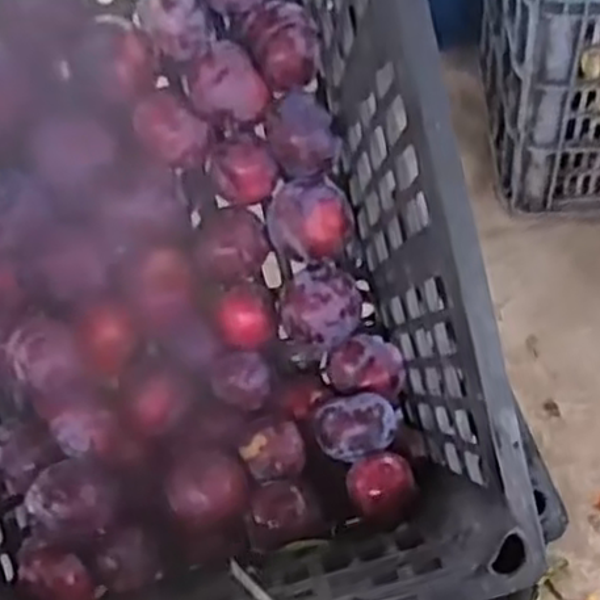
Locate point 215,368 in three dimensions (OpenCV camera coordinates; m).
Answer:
(-0.059, 0.052, 0.646)

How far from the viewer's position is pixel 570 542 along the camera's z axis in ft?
2.68

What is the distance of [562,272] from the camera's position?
1061 mm

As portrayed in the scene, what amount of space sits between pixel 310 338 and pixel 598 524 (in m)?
0.39

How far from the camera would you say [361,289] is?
2.157 feet

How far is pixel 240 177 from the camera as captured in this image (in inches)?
26.09

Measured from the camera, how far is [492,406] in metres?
0.43

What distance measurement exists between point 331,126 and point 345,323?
0.452ft

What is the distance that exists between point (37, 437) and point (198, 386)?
0.12 metres

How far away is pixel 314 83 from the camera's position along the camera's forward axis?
2.263 ft

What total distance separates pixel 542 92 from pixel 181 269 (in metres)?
0.51

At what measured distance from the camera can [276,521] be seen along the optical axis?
0.59m

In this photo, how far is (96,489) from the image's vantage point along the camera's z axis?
60.3cm

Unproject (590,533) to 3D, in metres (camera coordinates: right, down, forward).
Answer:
(0.292, 0.233, 0.822)

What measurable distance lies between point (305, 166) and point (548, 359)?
0.44 meters

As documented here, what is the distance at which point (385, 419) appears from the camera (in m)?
0.61

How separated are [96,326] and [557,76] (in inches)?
22.71

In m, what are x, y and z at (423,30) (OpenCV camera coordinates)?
(0.062, -0.127, 0.448)
